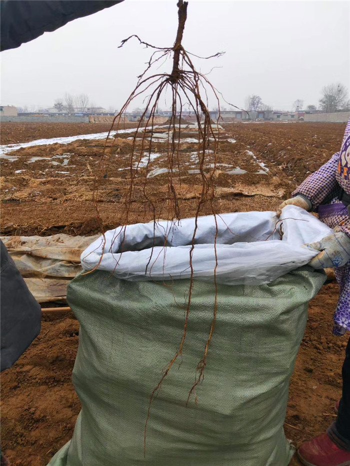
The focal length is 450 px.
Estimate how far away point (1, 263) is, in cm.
106.0
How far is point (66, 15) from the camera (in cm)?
101.4
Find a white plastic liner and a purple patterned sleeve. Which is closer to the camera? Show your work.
White plastic liner: at (232, 247), depth ~ 118.7 cm
Purple patterned sleeve: at (321, 183), depth ~ 139.6 cm
Depths: 118.7 < 139.6
Answer: white plastic liner
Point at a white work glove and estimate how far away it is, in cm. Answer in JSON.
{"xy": [295, 202], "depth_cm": 142.2}
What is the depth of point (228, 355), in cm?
114.5
